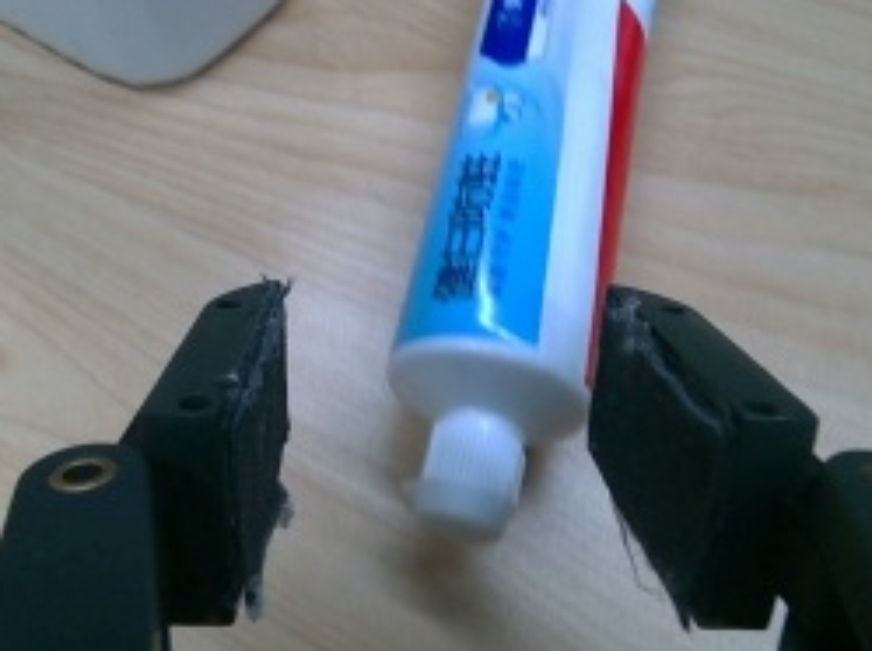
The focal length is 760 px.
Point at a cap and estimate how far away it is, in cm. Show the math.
Pixel: (467, 474)
Edges: (458, 522), (490, 415)
Size in pixels = √((490 − 458)² + (522 − 415)²) = 112 px
Actual size ≈ 1.9 cm
Distance from the camera = focal length × actual size ÷ size in pixels = 760 × 1.9 ÷ 112 = 12.9 cm
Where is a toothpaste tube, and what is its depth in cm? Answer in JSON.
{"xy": [541, 162], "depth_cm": 14.3}
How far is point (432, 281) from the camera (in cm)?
13.3
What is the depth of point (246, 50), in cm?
20.9
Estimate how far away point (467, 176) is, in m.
0.142
